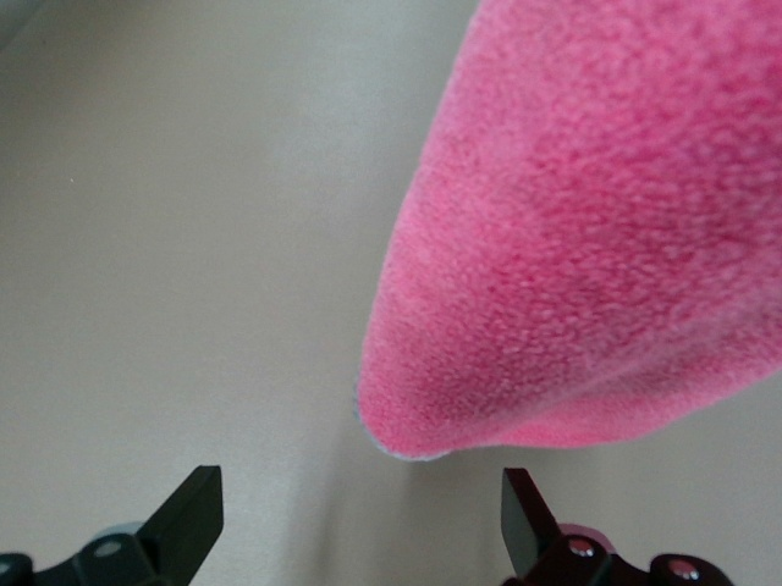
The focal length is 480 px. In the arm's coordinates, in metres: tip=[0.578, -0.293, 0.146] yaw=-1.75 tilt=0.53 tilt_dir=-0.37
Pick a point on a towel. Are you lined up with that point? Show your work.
Towel: pixel (579, 289)
Spot straight below the gripper: (354, 494)
Error right in the picture ≈ 0.046 m
Error up in the picture ≈ 0.036 m
Picture right, in the arm's axes = (cos(yaw), sin(yaw)) = (cos(-1.75), sin(-1.75)) = (-0.178, -0.984)
Picture up, in the arm's axes = (-sin(yaw), cos(yaw)) = (0.984, -0.178)
Move = error right · picture right + error up · picture up = 0.046 · (-0.178, -0.984) + 0.036 · (0.984, -0.178) = (0.027, -0.052) m
New position = tip + move = (0.578, -0.293) + (0.027, -0.052) = (0.605, -0.345) m
Length of the move = √(0.027² + (-0.052)²) = 0.059 m
Lined up (within 0.02 m)? 0.059 ≥ 0.02, so no
